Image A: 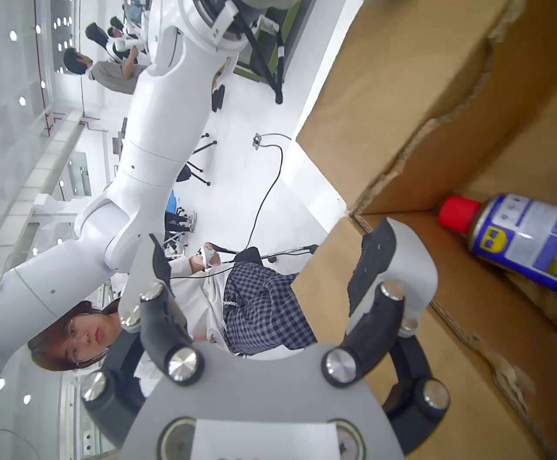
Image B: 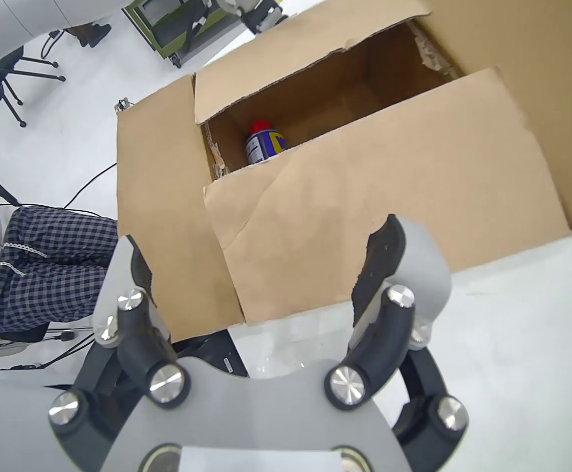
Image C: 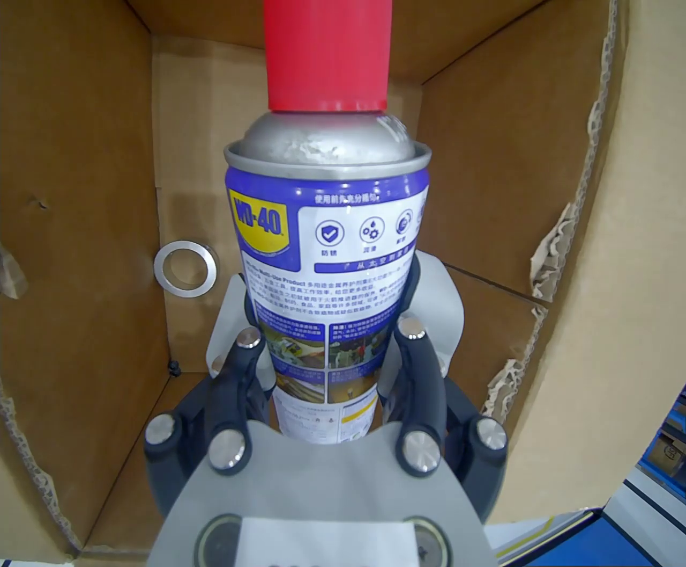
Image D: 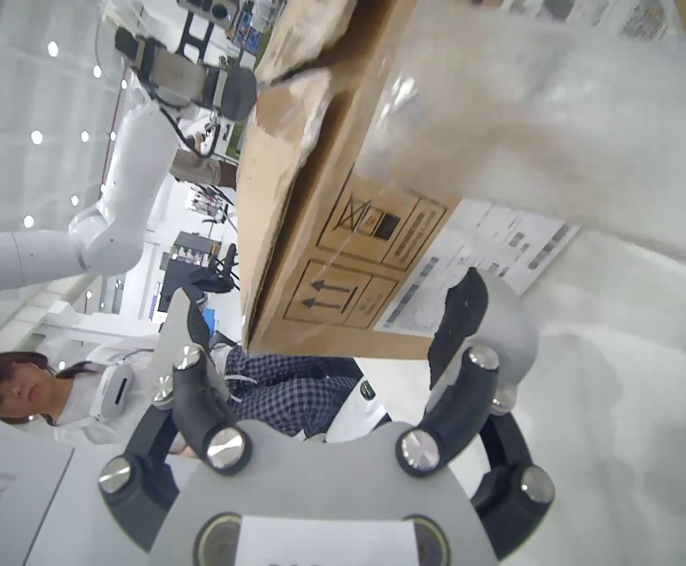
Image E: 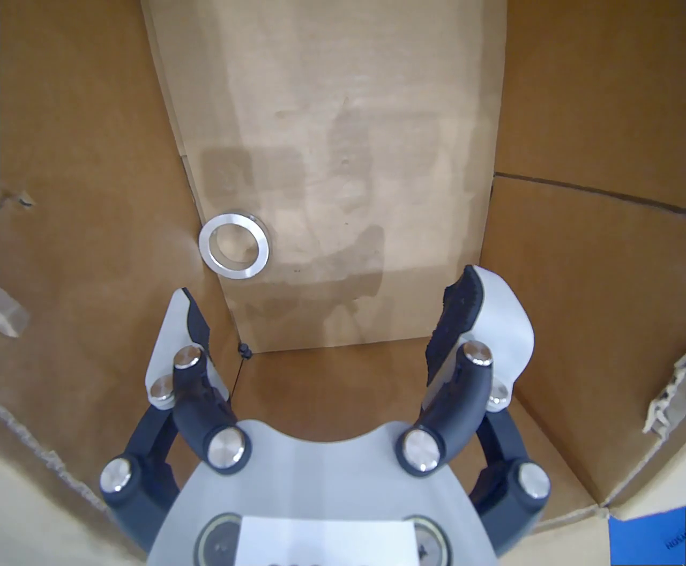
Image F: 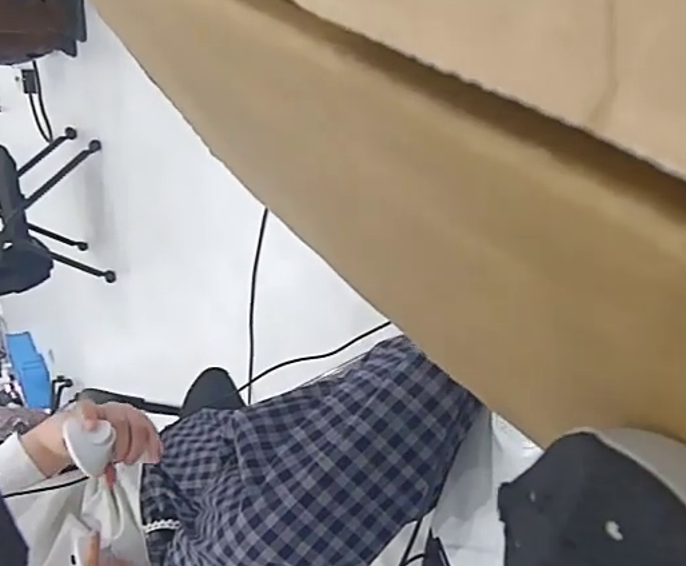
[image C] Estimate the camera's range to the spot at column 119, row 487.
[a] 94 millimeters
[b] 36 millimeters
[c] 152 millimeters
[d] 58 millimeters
c
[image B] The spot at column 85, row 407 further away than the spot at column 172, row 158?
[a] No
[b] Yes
a
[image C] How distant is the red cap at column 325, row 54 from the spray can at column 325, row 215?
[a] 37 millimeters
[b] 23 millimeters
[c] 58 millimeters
a
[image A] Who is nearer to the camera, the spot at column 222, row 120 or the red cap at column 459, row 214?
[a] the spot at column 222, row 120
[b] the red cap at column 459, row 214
b
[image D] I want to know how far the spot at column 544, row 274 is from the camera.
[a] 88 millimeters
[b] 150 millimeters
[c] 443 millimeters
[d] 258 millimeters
b
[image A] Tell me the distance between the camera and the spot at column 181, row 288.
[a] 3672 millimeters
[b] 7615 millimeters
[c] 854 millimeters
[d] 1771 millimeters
c
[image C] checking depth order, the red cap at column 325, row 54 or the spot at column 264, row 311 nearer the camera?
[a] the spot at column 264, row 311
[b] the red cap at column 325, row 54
b
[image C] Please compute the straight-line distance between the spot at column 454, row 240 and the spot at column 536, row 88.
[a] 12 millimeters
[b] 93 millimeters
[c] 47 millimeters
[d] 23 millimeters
b
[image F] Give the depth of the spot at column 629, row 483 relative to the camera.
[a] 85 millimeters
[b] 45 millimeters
a
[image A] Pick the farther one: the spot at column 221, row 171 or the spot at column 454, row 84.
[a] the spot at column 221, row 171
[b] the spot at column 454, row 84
a
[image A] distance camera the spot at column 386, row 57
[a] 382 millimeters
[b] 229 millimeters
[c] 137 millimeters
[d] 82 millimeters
c
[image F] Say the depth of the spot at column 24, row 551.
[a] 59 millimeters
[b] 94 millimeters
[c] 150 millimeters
b
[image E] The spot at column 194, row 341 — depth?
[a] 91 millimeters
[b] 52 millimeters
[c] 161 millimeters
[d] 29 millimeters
a
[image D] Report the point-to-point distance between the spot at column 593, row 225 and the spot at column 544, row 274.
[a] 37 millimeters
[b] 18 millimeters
a
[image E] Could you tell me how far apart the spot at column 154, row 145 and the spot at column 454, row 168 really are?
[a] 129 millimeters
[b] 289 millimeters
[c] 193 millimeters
c
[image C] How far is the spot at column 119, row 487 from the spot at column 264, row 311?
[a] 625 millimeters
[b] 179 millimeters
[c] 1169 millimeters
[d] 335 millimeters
b
